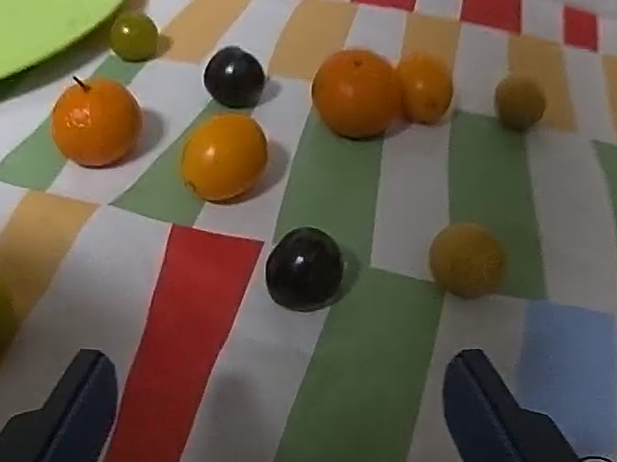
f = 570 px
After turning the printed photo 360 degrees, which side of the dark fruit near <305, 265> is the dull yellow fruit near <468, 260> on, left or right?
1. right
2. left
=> 1
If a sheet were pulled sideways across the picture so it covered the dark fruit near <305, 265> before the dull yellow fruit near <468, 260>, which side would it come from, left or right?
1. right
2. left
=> 2
